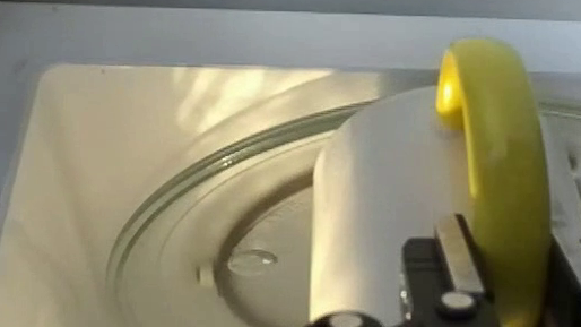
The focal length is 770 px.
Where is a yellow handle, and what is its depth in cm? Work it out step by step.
Pixel: (482, 97)
Edges: (466, 38), (542, 303)
Span in pixels = √((542 - 466)² + (303 - 38)²) = 276 px
Physical span ≈ 6.2 cm
Depth = focal length × physical span / span in pixels = 770 × 6.2 / 276 = 17.3 cm
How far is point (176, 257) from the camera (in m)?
0.320
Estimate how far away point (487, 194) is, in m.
0.154
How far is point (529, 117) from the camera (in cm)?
16.0
